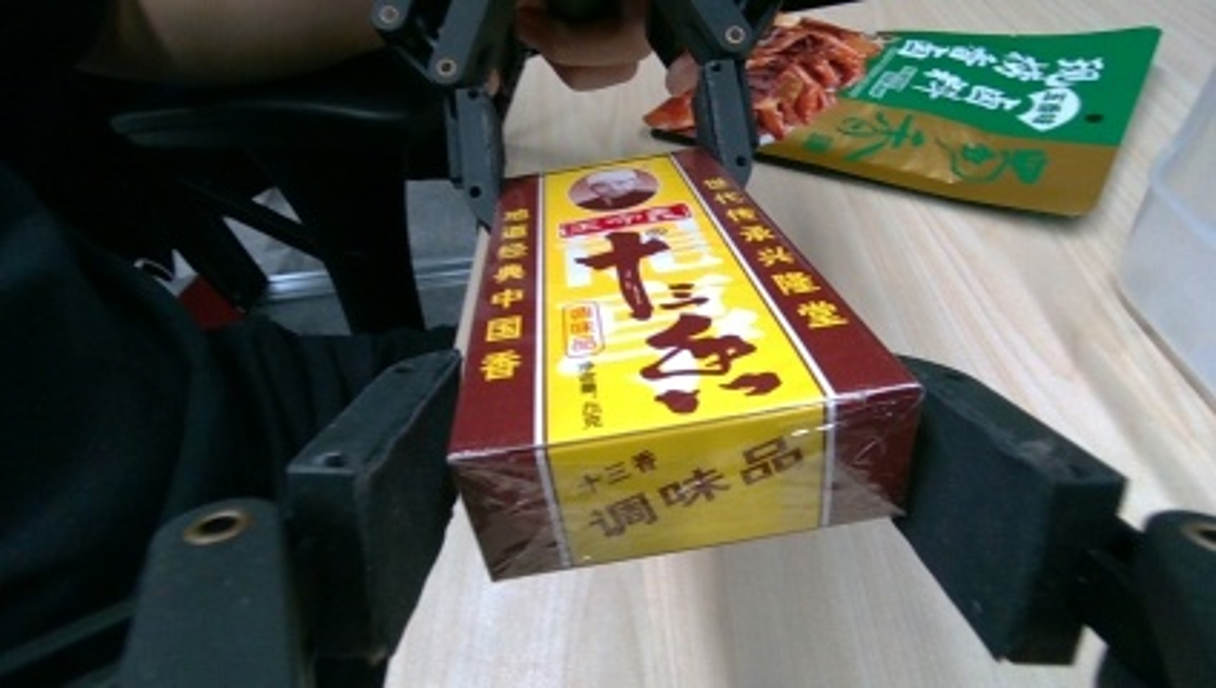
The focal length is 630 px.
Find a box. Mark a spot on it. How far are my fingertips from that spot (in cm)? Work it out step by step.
Where the fingertips would meet: pixel (657, 380), depth ≈ 11.2 cm
Box: pixel (689, 405), depth ≈ 8.8 cm
Forward = object depth − fingertip depth = 8.8 − 11.2 = -2.4 cm
Right of the fingertips ≈ 0.3 cm
Down from the fingertips ≈ 0.2 cm
Distance = √(forward² + right² + down²) = √((-2.4)² + 0.3² + 0.2²) = 2.4 cm
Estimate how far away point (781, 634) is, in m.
0.180
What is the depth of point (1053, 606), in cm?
6.7
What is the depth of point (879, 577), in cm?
18.6
